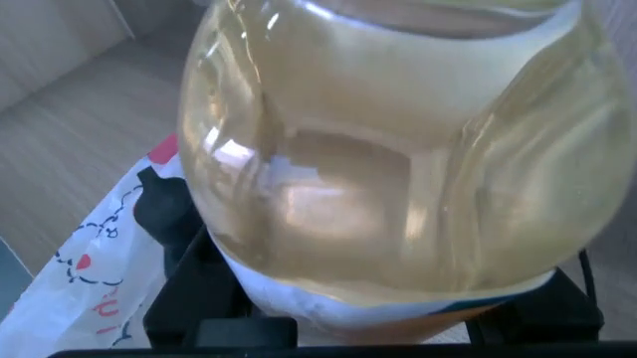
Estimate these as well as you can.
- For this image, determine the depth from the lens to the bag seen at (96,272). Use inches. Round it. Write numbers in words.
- seven inches
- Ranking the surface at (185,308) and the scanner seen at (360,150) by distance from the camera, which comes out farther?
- no scanner in view
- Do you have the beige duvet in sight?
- no
